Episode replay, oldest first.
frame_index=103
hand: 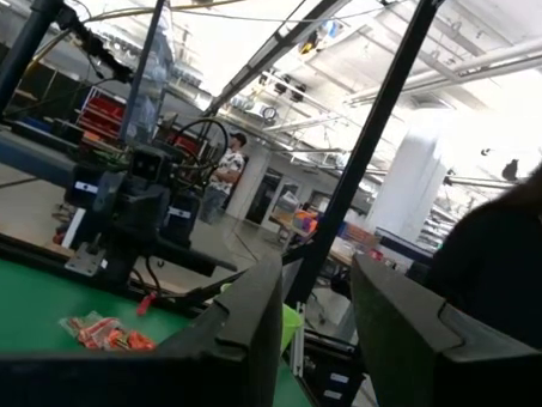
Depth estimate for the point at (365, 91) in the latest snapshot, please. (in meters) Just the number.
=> 4.16
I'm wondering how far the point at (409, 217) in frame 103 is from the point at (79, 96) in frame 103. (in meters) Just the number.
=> 3.40
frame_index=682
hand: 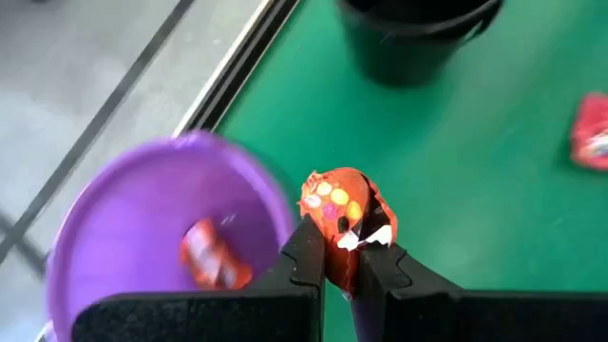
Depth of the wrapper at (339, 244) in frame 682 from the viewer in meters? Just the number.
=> 0.08
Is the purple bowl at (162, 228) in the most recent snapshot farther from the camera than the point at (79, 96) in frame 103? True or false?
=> false
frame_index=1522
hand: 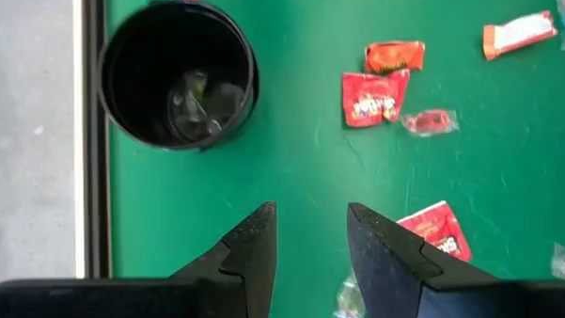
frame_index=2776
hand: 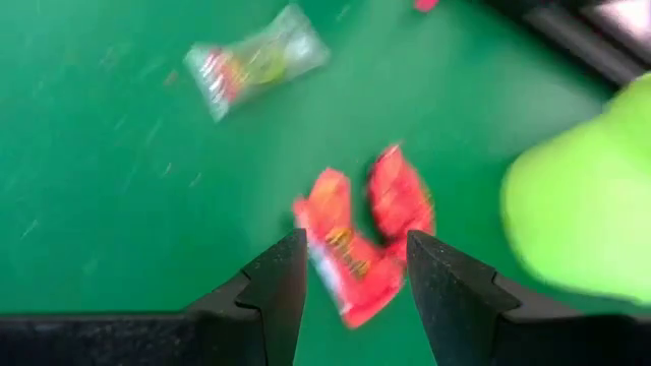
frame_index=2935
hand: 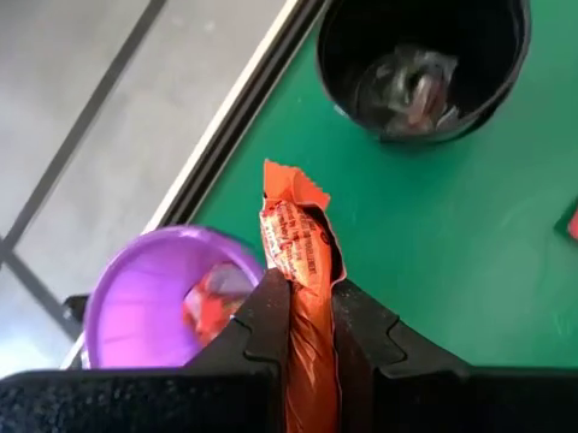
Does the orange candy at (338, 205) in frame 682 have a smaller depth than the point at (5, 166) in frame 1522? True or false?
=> true
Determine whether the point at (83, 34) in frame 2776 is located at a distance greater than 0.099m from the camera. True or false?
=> true
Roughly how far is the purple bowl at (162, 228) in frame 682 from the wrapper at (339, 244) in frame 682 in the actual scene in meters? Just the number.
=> 0.24
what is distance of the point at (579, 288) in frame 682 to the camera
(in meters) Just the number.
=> 0.25
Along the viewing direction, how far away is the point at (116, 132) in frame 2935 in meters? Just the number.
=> 1.50
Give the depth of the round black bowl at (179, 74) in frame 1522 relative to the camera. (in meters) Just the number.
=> 0.38
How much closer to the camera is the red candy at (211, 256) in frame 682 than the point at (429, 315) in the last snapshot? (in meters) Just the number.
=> 0.08
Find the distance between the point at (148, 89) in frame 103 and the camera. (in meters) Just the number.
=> 1.10
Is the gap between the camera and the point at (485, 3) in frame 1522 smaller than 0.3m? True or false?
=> false
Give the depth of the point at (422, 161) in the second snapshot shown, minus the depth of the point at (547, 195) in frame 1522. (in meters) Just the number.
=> -0.06
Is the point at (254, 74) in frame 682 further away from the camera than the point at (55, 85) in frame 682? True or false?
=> false
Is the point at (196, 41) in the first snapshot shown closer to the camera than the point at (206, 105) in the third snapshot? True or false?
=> false
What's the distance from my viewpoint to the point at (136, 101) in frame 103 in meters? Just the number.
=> 1.01
